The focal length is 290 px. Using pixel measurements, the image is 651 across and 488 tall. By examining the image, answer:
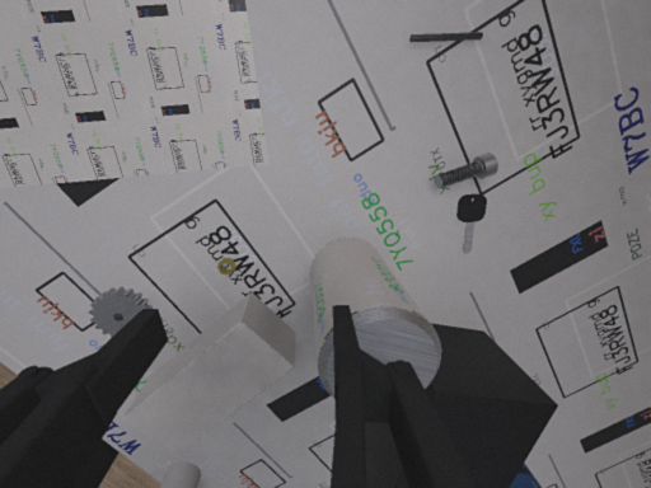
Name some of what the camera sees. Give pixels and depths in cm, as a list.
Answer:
- box (472, 413): 20.6 cm
- gear (116, 309): 24.4 cm
- key (471, 215): 25.1 cm
- bolt (477, 168): 22.7 cm
- nut (226, 271): 24.8 cm
- can (371, 310): 13.9 cm

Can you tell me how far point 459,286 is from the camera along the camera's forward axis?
277 mm

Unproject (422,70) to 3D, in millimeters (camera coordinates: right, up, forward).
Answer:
(73, 130, 214)

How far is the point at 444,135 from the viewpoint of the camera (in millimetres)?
230

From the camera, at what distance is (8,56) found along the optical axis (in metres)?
0.191

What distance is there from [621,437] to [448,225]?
1.312 feet

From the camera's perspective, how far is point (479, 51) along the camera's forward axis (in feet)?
0.699

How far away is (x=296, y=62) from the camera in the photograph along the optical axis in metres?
0.206

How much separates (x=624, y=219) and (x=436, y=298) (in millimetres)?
188

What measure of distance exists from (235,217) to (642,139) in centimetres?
35.2

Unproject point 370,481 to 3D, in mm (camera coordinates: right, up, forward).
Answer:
(42, -223, 269)

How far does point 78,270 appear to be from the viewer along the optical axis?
0.241 meters

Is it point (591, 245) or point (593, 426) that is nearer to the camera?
point (591, 245)

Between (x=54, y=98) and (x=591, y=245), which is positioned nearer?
(x=54, y=98)

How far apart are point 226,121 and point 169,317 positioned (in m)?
0.180

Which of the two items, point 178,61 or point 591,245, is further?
point 591,245

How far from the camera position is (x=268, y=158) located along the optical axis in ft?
0.738

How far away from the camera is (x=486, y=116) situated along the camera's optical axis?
228 millimetres
